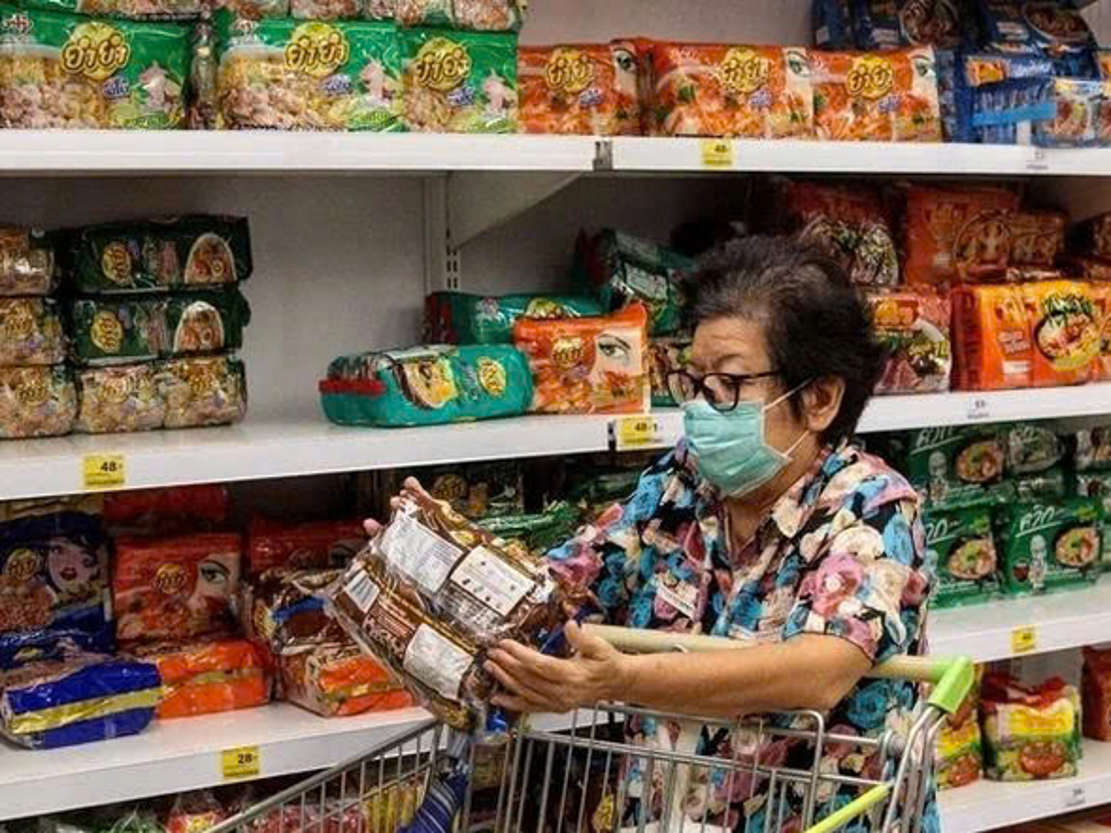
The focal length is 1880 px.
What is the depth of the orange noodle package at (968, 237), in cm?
356.2
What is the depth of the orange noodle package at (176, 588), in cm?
278.5
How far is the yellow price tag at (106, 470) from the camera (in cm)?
241.0
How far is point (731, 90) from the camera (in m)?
3.051
